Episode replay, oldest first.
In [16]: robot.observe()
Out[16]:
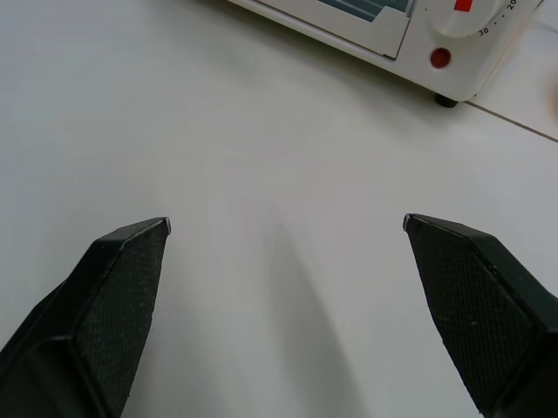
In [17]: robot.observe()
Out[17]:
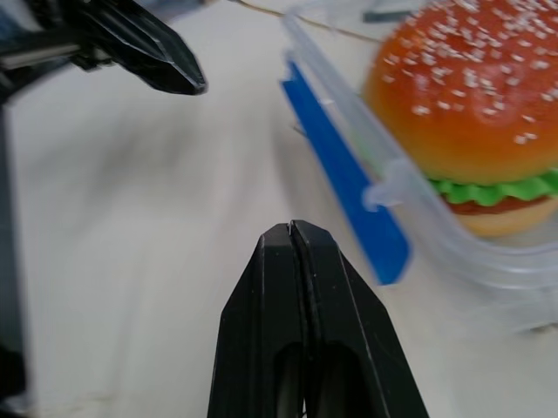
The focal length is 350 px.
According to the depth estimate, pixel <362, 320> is 61mm from the camera.
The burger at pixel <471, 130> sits 130mm from the camera.
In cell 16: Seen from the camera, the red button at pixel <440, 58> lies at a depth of 205mm.
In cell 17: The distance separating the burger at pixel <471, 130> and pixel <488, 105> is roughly 10mm.
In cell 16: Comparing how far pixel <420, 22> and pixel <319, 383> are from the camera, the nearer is pixel <319, 383>.
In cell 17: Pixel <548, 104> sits 124mm from the camera.
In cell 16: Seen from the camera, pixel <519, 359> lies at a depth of 58mm.
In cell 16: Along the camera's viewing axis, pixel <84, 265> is 66mm out.
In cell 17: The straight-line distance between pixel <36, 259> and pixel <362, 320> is 277mm.
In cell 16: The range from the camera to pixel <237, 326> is 144mm.
